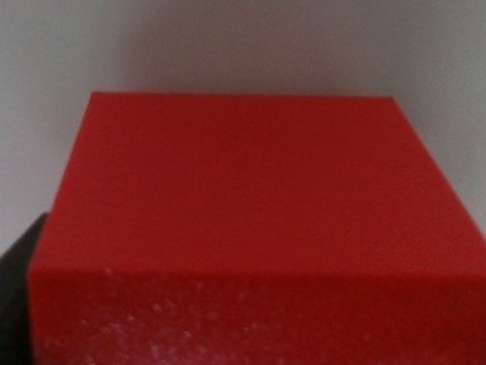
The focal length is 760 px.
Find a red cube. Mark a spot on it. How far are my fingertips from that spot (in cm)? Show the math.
Where the fingertips would meet: pixel (244, 273), depth: about 11.9 cm
Red cube: pixel (265, 223), depth: about 9.5 cm
Forward = object depth - fingertip depth = 9.5 - 11.9 = -2.4 cm
Right of the fingertips: about 0.1 cm
Down from the fingertips: about -1.2 cm
Straight-line distance = sqrt(forward^2 + right^2 + down^2) = sqrt((-2.4)^2 + 0.1^2 + (-1.2)^2) = 2.7 cm
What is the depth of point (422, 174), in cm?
11.2
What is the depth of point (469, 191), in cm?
14.9
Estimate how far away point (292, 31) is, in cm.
13.9
